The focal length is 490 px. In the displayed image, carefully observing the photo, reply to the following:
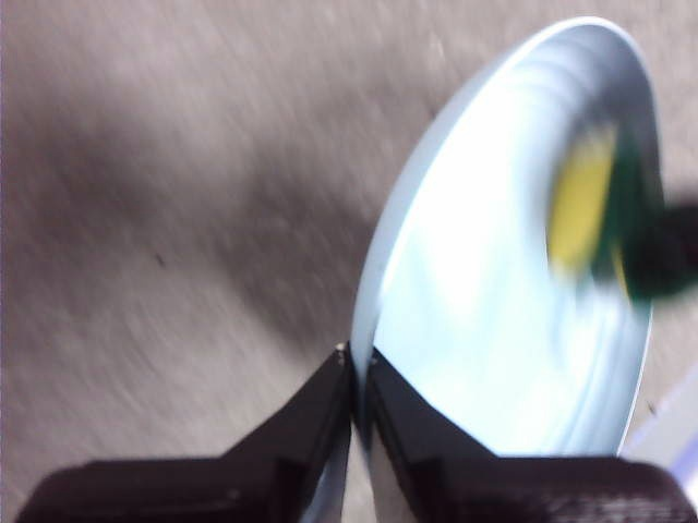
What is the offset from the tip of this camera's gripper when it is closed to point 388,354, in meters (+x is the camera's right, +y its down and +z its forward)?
(0.009, 0.000, 0.010)

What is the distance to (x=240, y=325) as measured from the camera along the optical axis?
0.813 ft

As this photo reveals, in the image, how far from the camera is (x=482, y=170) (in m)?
0.159

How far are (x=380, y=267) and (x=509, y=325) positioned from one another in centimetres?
8.8

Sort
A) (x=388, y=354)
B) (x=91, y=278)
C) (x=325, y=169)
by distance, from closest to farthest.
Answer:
(x=388, y=354) < (x=91, y=278) < (x=325, y=169)

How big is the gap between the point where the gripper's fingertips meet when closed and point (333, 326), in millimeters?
134

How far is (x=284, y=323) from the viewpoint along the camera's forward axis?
0.841 ft

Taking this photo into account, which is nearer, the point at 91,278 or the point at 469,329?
the point at 469,329

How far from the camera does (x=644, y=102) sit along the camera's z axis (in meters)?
0.194

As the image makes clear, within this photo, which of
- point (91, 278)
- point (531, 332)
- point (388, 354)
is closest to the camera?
point (388, 354)

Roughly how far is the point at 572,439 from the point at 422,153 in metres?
0.151

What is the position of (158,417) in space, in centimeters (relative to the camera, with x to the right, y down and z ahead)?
(-9.1, 7.1, 22.7)

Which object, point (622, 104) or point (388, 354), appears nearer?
point (388, 354)

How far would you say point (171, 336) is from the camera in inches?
9.21

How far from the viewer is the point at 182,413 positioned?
231 millimetres

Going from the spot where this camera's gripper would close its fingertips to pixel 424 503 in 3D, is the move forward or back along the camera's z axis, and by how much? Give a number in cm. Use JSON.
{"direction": "back", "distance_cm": 6.8}

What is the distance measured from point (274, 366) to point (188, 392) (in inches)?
1.65

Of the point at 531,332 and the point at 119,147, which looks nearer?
the point at 531,332

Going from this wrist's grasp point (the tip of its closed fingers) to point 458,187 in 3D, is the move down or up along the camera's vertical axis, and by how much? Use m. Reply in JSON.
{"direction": "up", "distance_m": 0.050}

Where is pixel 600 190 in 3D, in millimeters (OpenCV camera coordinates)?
(95, -28, 194)

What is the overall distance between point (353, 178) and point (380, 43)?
95mm

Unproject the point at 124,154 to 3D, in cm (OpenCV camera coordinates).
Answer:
(-11.3, -5.3, 24.3)

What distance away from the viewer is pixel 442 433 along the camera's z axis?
8.6 centimetres

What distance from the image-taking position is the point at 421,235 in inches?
5.80

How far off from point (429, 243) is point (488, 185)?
3.2cm

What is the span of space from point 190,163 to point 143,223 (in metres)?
0.038

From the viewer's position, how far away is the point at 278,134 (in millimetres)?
274
